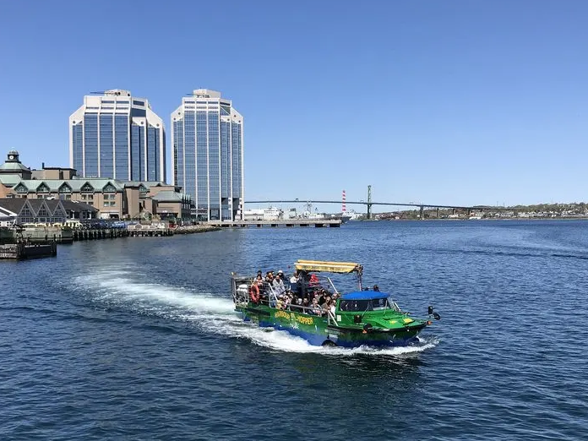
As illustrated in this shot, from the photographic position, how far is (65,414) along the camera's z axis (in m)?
24.3

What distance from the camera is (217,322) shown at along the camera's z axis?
44886 mm

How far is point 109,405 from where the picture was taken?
2538 cm

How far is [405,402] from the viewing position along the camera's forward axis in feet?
83.7

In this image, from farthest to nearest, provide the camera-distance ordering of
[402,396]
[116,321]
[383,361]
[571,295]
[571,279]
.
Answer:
[571,279]
[571,295]
[116,321]
[383,361]
[402,396]

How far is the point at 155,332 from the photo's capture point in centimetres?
4141

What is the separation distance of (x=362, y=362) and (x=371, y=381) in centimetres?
352

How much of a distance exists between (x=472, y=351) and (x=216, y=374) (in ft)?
50.7

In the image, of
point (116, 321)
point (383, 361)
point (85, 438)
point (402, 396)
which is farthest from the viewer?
point (116, 321)

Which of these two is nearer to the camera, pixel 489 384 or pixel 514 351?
pixel 489 384

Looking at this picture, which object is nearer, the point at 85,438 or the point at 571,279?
the point at 85,438

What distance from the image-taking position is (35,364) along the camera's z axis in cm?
3249

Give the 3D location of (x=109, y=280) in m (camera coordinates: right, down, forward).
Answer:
(-22.52, 7.34, 70.52)

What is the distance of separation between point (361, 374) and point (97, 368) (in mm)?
14441

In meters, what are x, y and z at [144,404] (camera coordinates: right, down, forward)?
(-6.68, 8.20, 25.57)

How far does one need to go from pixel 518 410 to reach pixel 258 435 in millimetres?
11118

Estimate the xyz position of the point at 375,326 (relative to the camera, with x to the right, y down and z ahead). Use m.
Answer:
(4.60, 6.02, 32.61)

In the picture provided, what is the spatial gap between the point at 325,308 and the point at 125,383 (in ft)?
41.9

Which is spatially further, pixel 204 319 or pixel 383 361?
pixel 204 319

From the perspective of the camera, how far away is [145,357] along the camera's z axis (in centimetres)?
3428

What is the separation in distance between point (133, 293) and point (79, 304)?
7.11 metres

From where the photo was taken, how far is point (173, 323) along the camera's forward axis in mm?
44444

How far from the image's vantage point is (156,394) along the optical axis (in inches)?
1060
